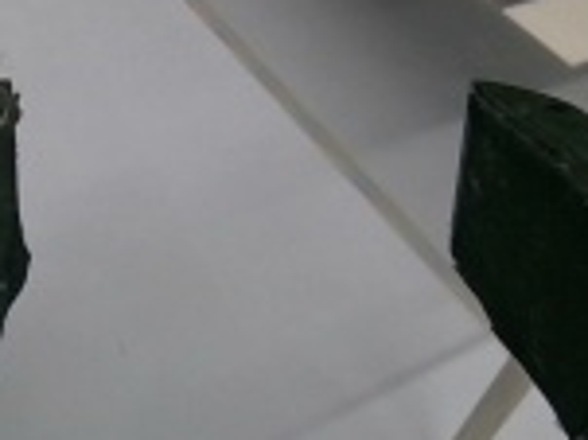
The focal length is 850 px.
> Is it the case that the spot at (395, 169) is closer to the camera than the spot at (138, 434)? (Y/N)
N
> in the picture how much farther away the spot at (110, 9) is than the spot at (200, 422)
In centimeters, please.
5.6 cm
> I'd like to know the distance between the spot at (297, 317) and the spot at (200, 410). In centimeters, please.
3.4 cm
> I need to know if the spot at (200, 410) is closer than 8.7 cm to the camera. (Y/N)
N
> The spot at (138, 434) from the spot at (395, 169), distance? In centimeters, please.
10.5 cm
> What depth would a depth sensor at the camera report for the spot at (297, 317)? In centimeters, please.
20.5 cm
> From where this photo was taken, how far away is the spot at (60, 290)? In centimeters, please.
18.9 cm
